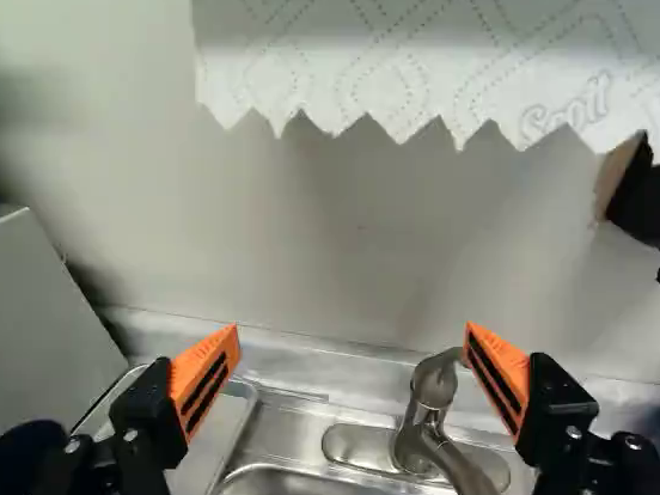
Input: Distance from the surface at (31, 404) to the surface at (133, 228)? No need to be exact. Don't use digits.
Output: Twenty-five centimetres
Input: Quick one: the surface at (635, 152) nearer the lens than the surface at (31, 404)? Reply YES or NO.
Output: YES
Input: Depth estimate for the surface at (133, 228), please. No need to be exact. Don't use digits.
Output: Forty-two centimetres
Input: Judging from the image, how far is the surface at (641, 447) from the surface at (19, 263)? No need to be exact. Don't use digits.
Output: Fifty-three centimetres
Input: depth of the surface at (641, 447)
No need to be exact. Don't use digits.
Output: Eight centimetres
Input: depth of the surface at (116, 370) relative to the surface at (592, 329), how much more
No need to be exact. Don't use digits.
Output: Thirteen centimetres
